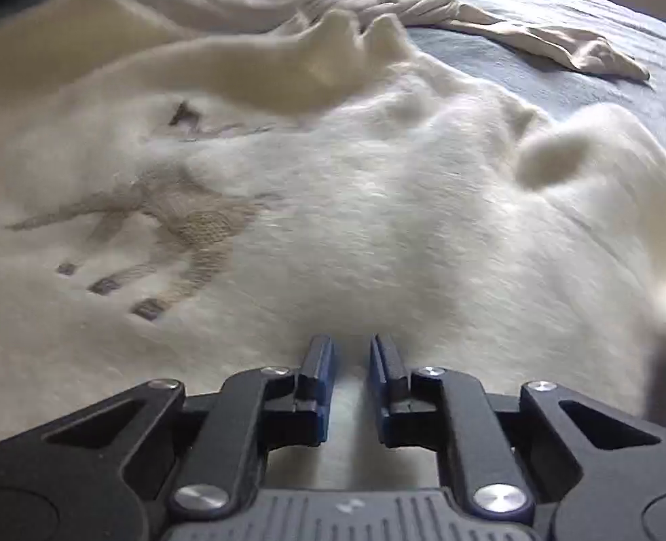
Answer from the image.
How much distance separates the camera from the spot at pixel [39, 237]?
173 millimeters.
How much distance separates the camera from the spot at pixel [356, 136]?
259 millimeters.
How much distance separates the camera from the spot at pixel [249, 187]?
214 millimeters.
How much distance separates the camera from the spot at pixel [146, 352]?
145 millimeters.
How much distance separates the camera from the spot at pixel [36, 222]?
180 millimeters.
How much distance separates the camera from the spot at pixel [523, 61]?
429 millimeters.
Say how far the spot at pixel [356, 136] is from the spot at pixel [123, 250].
138 millimeters.
Does the spot at pixel [123, 250] lie beyond 100 millimeters of the camera?
Yep.
